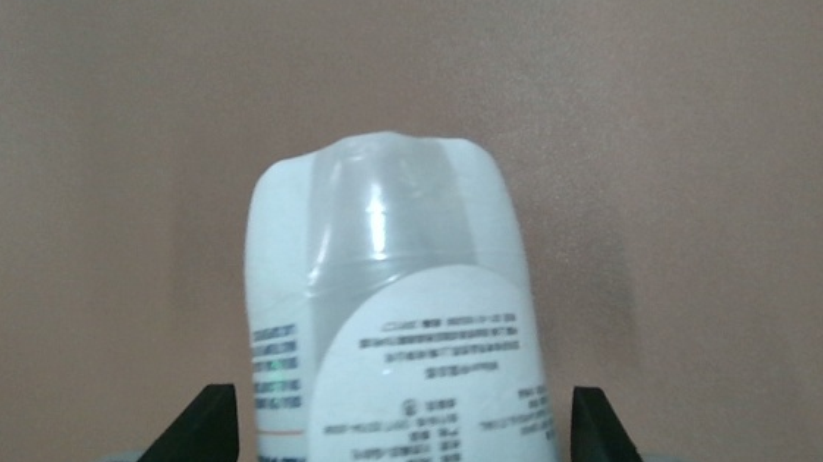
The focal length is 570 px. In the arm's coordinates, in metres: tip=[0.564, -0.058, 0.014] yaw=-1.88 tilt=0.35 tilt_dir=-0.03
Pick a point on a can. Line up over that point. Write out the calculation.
Can: at (401, 361)
Going straight down, the gripper lands at: (404, 419)
Error right in the picture ~ 0.009 m
Error up in the picture ~ 0.018 m
Picture right, in the arm's axes = (cos(yaw), sin(yaw)) = (cos(-1.88), sin(-1.88)) = (-0.304, -0.953)
Picture up, in the arm's axes = (-sin(yaw), cos(yaw)) = (0.953, -0.304)
Move = error right * picture right + error up * picture up = 0.009 * (-0.304, -0.953) + 0.018 * (0.953, -0.304) = (0.014, -0.014) m
New position = tip + move = (0.564, -0.058) + (0.014, -0.014) = (0.578, -0.072) m
Distance to move = sqrt(0.014**2 + (-0.014)**2) = 0.01980 m
Lined up before the move (within 0.02 m)? 0.01980 < 0.02, so yes
